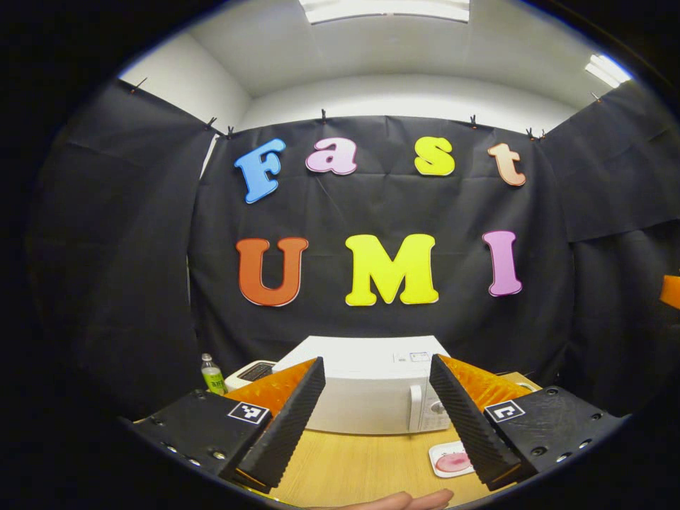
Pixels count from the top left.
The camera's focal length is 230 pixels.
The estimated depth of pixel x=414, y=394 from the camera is 13.5 inches.
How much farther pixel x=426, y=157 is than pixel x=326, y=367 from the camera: 16.9 inches.
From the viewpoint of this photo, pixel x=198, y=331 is 31.1 inches away.
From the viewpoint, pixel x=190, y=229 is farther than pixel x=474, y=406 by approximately 29.9 inches.
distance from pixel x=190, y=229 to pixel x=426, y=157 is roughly 42.6 inches
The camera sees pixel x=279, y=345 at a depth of 30.6 inches.
